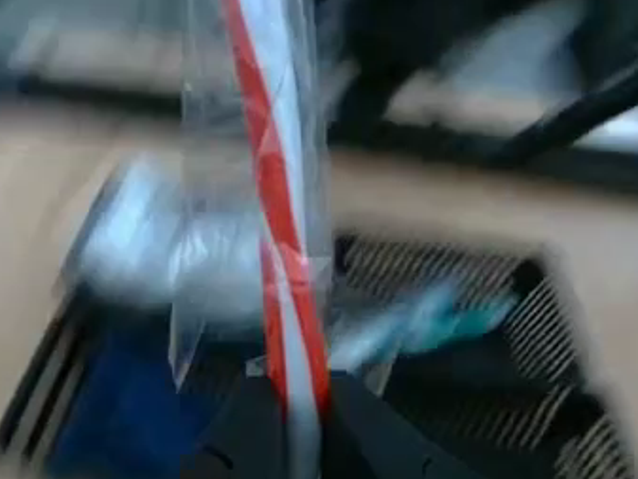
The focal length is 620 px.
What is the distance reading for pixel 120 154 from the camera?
0.53 meters

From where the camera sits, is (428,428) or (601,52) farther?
(428,428)

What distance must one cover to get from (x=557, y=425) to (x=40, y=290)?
1.109 ft

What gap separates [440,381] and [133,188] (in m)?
0.23

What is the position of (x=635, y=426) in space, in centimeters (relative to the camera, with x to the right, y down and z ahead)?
(19.8, 11.9, 40.3)

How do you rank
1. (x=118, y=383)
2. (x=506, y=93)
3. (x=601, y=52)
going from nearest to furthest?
(x=601, y=52), (x=118, y=383), (x=506, y=93)

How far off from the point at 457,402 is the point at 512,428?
0.04m

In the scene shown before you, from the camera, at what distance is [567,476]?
0.35 m

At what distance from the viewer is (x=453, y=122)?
62.0cm

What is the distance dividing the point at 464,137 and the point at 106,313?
0.39 metres

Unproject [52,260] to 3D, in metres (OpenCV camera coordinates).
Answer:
(-0.192, 0.014, 0.421)

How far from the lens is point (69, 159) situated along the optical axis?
0.51 metres

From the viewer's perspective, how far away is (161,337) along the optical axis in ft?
1.13

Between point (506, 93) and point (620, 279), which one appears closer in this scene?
point (620, 279)

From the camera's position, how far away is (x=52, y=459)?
304 mm

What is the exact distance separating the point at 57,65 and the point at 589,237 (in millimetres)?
521

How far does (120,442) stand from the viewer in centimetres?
31.1

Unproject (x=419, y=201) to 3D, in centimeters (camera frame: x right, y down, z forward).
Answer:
(8.4, -3.2, 54.8)

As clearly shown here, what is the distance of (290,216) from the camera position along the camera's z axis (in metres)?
0.10

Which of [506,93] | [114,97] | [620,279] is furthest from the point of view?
[506,93]

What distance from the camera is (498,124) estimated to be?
635mm

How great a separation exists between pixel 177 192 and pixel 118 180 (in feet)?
0.13
